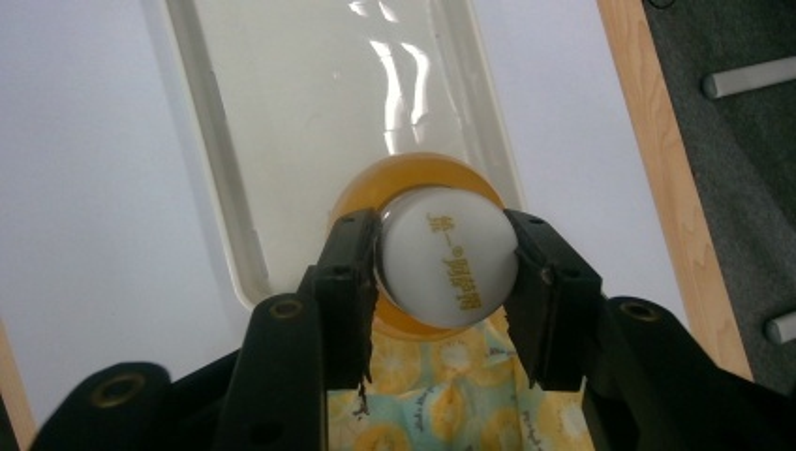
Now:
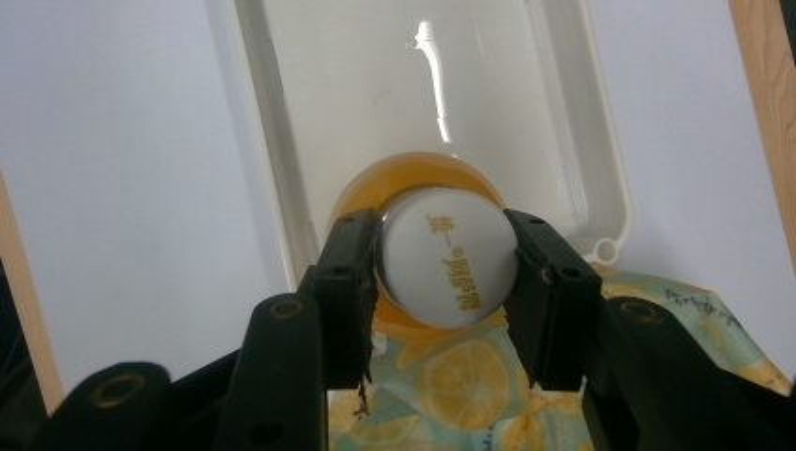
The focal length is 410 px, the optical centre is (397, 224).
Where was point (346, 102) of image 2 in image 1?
[282, 125]
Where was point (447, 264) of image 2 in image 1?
moved
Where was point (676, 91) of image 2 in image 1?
[568, 108]
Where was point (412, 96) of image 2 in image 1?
[341, 118]
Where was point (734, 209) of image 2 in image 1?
[620, 206]
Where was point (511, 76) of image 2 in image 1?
[427, 99]
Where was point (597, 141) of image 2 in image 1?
[499, 153]
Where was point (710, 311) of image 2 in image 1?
hidden
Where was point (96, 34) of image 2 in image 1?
[47, 69]
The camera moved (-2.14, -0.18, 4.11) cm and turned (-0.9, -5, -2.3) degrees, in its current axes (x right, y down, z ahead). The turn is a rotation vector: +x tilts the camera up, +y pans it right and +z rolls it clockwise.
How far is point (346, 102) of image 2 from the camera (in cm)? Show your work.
Match in image 1: (282, 125)
Lens distortion: small
Without the rotation = (282, 125) rotated by (0.9, 5, 2.3) degrees = (323, 116)
Disparity in x = 323 - 346 = -23 px
Pixels from centre = 323 - 397 = -74 px
Depth = (focal length * move right - pixels from centre * move ahead) / disparity = (410 * (-2.14) - (-74) * 4.11) / (-23) = (-877.4 - (-304.14)) / (-23) = -573.26 / (-23) = 24.9 cm
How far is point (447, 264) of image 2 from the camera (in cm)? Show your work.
Match in image 1: it moved, so can't triangulate
Depth by eye ~ 9.1 cm
